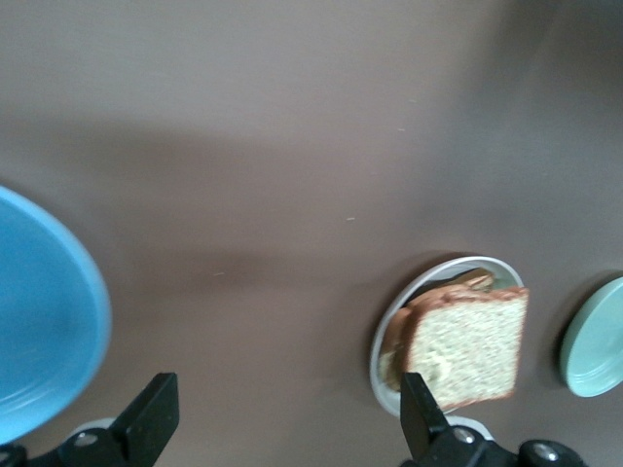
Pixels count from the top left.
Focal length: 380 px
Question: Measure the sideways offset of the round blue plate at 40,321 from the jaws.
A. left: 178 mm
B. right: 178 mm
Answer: A. left: 178 mm

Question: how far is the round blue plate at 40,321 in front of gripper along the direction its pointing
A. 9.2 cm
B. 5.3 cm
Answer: A. 9.2 cm

